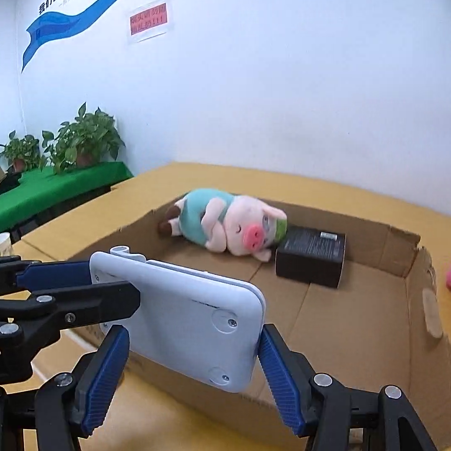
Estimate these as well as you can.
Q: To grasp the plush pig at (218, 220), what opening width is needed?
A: Best guess: 9.6 centimetres.
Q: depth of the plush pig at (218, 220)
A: Roughly 39.3 centimetres from the viewpoint.
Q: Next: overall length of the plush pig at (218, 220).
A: That's around 19.1 centimetres.
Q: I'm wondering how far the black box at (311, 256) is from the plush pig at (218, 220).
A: 15.1 centimetres
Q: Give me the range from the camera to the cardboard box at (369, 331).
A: 25.7 centimetres or so.
